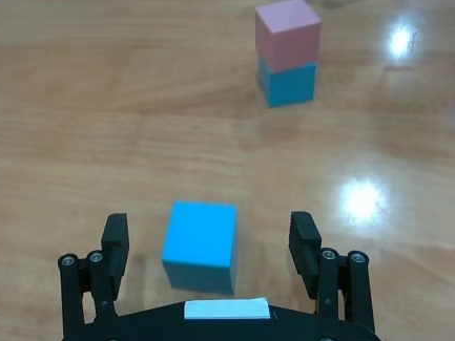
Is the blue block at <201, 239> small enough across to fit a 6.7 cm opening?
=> yes
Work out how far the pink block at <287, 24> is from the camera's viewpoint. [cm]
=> It's 23.5 cm away.
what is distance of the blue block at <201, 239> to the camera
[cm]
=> Around 17.9 cm.
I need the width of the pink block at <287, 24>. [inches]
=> About 1.6 in.
